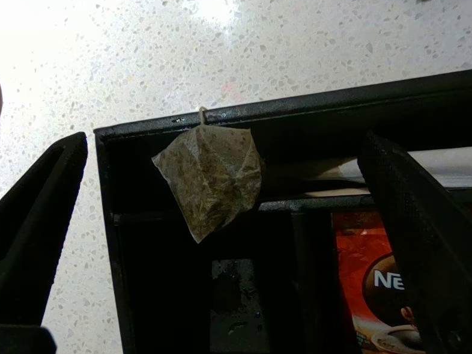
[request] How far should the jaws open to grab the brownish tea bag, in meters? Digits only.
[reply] 0.037
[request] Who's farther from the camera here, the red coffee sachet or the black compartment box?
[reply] red coffee sachet
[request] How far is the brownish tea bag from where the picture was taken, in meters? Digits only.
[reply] 0.140
